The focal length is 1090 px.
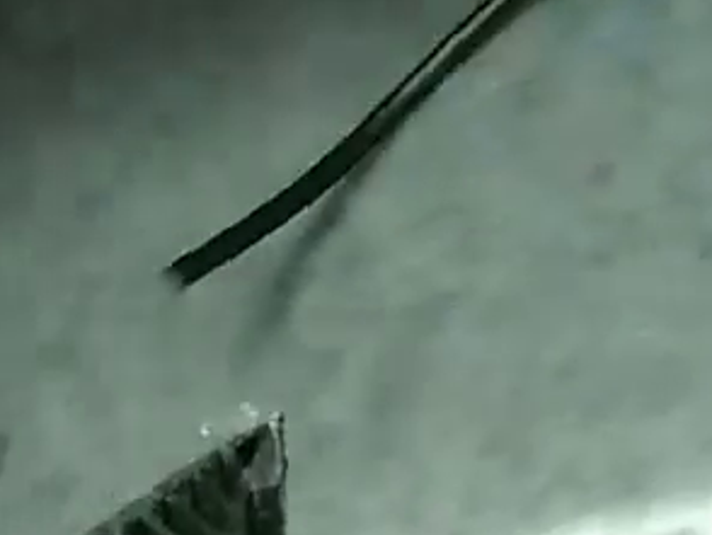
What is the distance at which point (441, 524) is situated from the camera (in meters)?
0.206

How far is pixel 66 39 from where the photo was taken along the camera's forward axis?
9.55 inches

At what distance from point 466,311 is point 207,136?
0.067 m

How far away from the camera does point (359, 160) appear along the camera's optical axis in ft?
0.735

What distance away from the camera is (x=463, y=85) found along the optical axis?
223mm

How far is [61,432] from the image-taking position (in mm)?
225

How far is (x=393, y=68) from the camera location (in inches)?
8.91

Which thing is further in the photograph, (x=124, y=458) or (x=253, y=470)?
(x=124, y=458)

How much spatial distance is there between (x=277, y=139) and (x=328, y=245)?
0.026 metres

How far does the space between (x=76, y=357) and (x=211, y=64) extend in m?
0.068

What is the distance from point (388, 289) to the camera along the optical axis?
21.8cm

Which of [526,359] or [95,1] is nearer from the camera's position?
[526,359]

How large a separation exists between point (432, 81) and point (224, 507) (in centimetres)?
12.9

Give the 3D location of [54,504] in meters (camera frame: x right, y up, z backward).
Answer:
(-0.062, -0.049, -0.222)

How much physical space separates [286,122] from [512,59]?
0.157 ft

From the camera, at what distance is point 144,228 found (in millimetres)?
230

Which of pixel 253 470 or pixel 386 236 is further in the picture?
pixel 386 236

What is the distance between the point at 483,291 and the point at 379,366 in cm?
2.5

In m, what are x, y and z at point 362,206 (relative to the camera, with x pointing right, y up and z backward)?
(0.001, 0.012, -0.222)

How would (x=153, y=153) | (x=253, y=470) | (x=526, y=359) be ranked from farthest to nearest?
(x=153, y=153) → (x=526, y=359) → (x=253, y=470)

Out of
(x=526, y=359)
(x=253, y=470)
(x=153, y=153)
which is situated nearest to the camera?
(x=253, y=470)

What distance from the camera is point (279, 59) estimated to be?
0.232m

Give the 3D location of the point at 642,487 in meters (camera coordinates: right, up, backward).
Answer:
(0.053, -0.041, -0.201)
